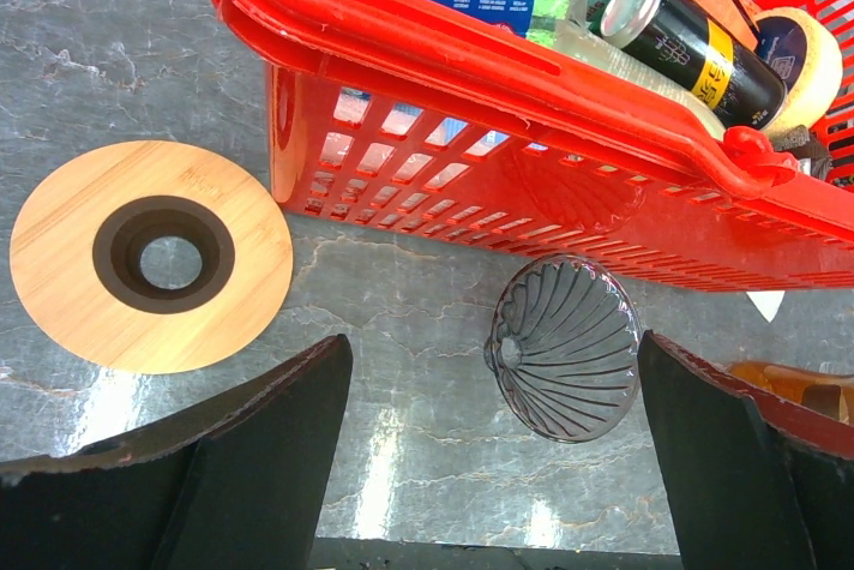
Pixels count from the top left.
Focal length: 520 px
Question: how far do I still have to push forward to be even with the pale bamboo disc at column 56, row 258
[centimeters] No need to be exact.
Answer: 8 cm

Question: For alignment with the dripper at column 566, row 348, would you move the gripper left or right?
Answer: right

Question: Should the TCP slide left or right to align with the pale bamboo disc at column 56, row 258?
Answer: left

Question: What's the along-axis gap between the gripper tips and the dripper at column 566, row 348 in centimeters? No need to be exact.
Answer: 12 cm

